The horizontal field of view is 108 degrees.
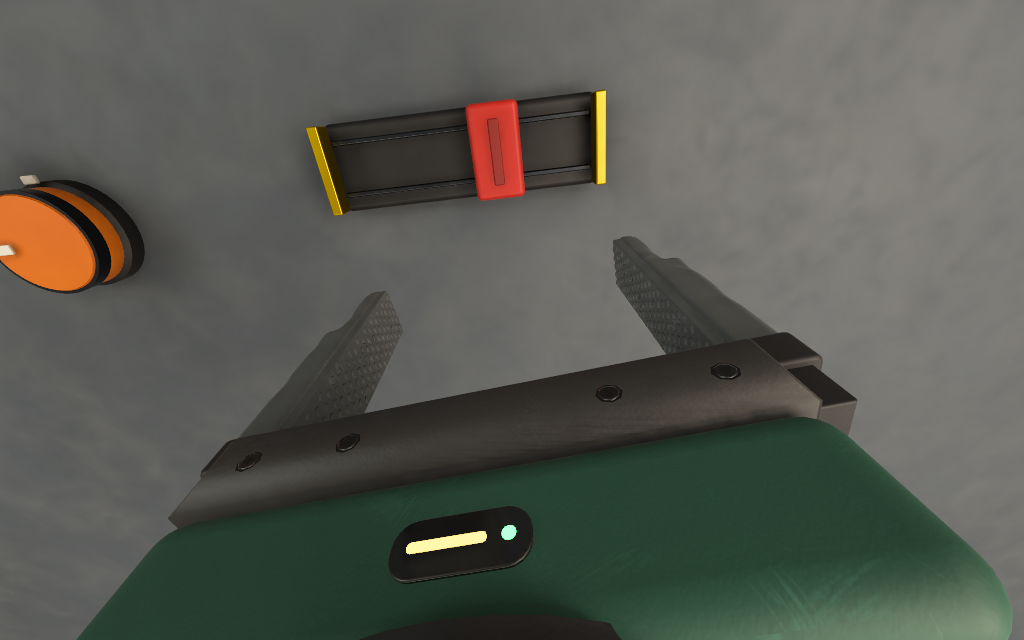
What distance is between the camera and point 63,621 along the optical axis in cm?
46.8

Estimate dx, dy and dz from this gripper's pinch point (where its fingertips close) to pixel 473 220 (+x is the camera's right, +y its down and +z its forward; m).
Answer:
(-0.021, -0.052, 0.069)

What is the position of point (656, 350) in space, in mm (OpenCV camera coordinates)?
(117, 25, 304)

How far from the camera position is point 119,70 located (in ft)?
0.698

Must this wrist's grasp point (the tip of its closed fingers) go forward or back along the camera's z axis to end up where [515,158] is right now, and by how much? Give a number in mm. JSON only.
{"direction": "forward", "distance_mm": 25}

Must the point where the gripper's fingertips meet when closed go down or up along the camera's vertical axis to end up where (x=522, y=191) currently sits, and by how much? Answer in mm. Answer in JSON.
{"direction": "up", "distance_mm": 59}

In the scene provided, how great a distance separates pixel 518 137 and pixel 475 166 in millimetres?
28

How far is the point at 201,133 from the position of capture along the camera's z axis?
8.96 inches

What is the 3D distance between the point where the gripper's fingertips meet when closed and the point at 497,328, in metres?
0.110

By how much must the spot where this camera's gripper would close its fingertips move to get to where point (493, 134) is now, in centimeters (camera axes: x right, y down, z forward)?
(-0.5, -8.4, 1.7)

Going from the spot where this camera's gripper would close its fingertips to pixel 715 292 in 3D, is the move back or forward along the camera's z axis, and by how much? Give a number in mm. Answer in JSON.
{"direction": "back", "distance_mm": 73}

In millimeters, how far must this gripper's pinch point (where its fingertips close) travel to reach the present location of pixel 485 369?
138

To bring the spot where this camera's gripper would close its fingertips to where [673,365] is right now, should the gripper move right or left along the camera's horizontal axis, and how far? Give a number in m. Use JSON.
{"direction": "right", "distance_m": 0.035}

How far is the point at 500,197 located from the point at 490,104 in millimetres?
47

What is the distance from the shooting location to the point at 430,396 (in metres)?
0.321

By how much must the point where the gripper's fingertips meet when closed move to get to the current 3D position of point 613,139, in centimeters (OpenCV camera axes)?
(6.8, -9.6, 4.8)

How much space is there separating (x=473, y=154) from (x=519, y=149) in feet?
0.084

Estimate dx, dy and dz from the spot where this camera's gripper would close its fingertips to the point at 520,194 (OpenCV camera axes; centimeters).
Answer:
(1.0, -5.7, 3.4)

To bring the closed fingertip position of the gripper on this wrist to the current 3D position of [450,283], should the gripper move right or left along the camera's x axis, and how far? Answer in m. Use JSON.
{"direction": "left", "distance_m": 0.040}

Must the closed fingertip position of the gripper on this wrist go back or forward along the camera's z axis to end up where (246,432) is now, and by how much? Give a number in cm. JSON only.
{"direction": "back", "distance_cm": 8.3}
